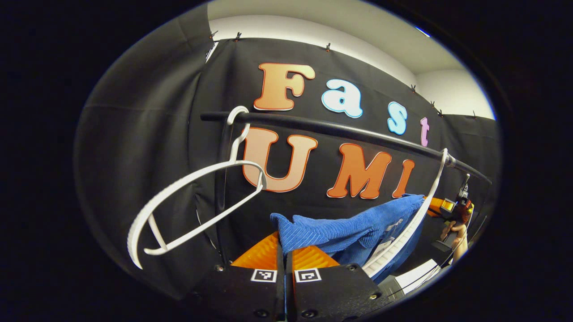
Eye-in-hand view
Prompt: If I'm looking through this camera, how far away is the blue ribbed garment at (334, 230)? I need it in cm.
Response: About 12.3 centimetres

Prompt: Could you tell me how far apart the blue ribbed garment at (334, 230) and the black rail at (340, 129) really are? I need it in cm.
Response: About 12.6 centimetres

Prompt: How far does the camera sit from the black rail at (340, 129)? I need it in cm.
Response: About 15.5 centimetres

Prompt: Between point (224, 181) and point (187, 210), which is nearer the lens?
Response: Point (224, 181)

